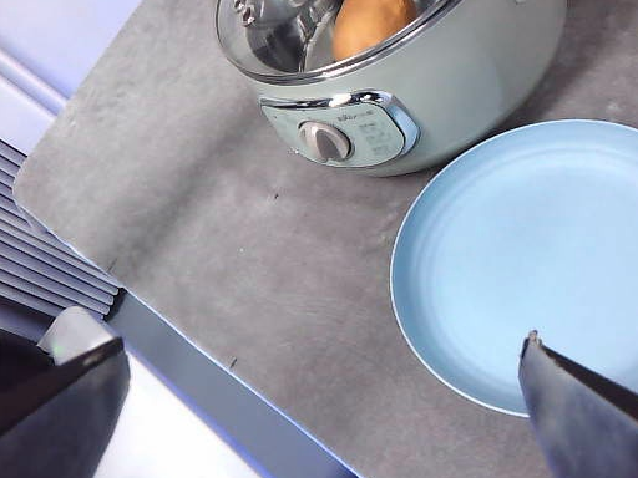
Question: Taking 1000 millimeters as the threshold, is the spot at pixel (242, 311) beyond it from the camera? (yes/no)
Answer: No

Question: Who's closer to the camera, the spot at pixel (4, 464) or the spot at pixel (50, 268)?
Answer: The spot at pixel (4, 464)

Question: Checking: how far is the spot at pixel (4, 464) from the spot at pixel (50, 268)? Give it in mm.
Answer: Approximately 1649 millimeters

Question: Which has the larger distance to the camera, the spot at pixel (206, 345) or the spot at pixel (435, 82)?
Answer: The spot at pixel (206, 345)

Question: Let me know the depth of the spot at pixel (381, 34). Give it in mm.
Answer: Approximately 401 millimeters

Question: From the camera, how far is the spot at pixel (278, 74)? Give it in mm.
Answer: Approximately 385 millimeters

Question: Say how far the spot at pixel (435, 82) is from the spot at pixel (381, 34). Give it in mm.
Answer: Approximately 69 millimeters

